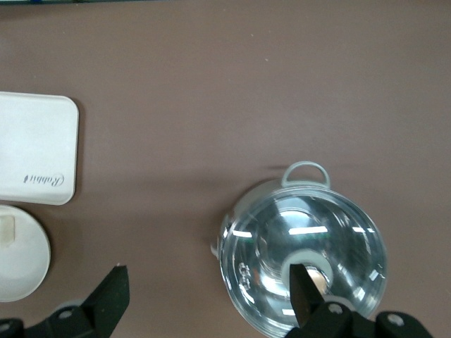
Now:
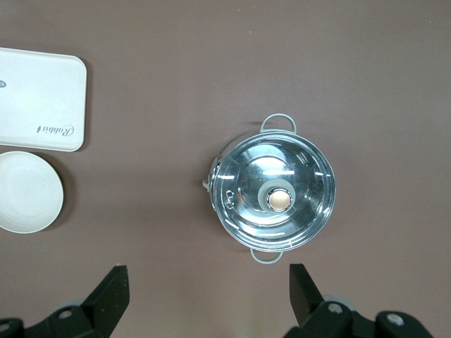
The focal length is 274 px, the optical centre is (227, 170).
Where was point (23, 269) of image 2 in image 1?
out of view
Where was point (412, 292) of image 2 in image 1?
out of view
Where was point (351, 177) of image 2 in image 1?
[401, 233]
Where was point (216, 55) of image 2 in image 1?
[227, 88]
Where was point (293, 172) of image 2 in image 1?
[326, 230]
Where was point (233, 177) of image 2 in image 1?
[250, 235]
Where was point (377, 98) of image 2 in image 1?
[431, 133]
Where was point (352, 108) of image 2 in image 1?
[399, 147]
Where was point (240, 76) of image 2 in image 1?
[256, 112]
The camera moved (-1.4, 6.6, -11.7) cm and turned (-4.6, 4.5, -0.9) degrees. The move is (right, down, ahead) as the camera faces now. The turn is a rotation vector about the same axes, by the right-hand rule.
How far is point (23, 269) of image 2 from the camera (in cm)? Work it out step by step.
Match in image 1: out of view, so can't triangulate
Depth by eye ≈ 68.8 cm
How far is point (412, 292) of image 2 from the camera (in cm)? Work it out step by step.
Match in image 1: out of view, so can't triangulate
Depth by eye ≈ 70.4 cm
